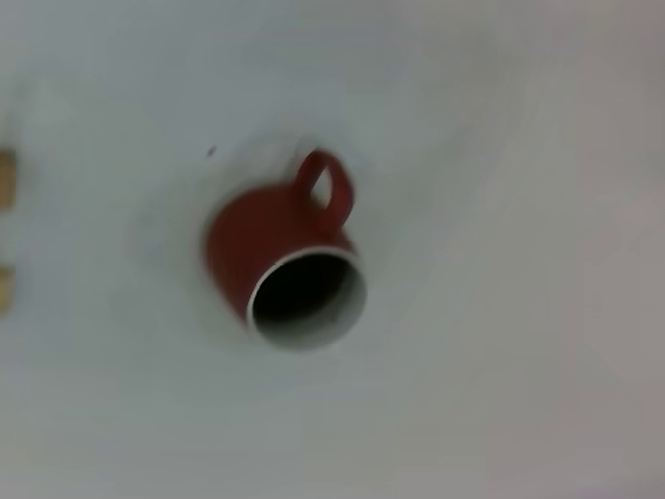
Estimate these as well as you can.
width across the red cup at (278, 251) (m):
0.086
